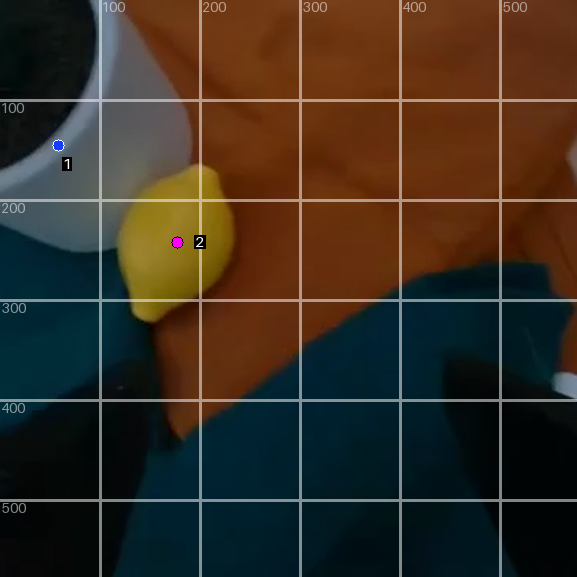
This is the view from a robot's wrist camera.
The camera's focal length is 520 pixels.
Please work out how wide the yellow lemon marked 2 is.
That'd be about 0.047 m.

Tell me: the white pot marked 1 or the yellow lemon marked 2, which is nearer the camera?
The white pot is nearer the lens.

